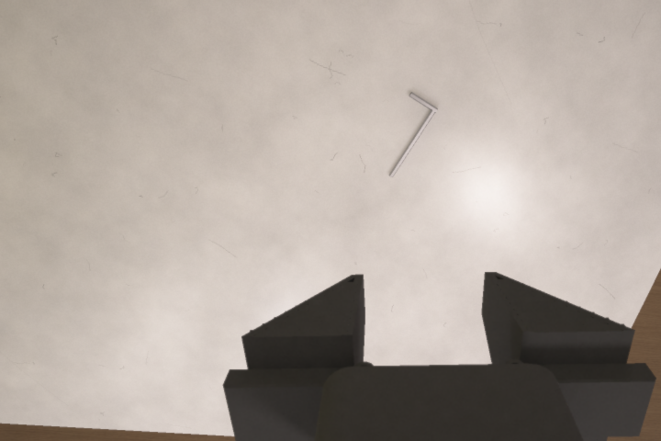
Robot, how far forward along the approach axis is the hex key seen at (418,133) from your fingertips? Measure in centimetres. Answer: 19.0
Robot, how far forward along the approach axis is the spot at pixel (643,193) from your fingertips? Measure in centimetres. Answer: 20.7
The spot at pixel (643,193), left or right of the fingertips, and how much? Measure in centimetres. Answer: right by 18.8
